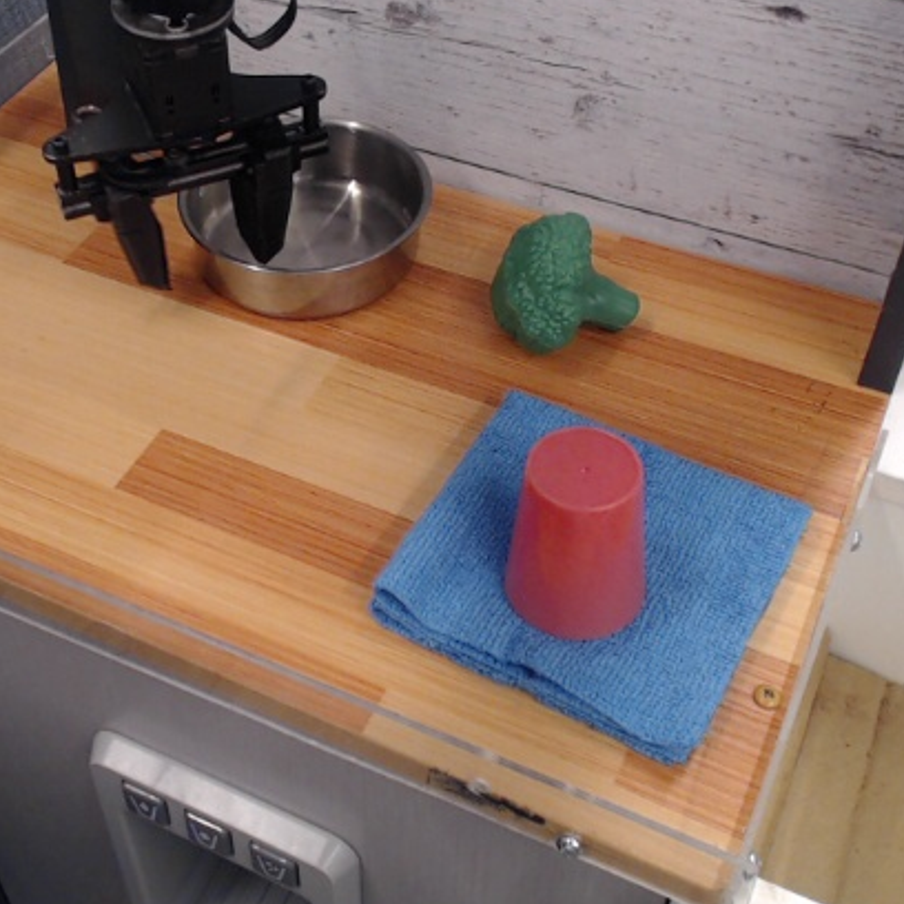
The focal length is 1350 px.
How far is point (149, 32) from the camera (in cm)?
43.0
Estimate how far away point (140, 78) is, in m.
0.465
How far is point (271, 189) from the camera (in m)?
0.494
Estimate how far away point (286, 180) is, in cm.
49.4
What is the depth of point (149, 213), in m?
0.481
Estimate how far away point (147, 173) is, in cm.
48.1
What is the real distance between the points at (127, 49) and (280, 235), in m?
0.089
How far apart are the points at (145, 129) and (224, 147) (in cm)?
3.4
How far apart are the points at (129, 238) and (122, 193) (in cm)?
2.0
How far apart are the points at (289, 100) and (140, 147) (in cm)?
5.6
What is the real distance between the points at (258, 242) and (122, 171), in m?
0.067
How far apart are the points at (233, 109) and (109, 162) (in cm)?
4.8
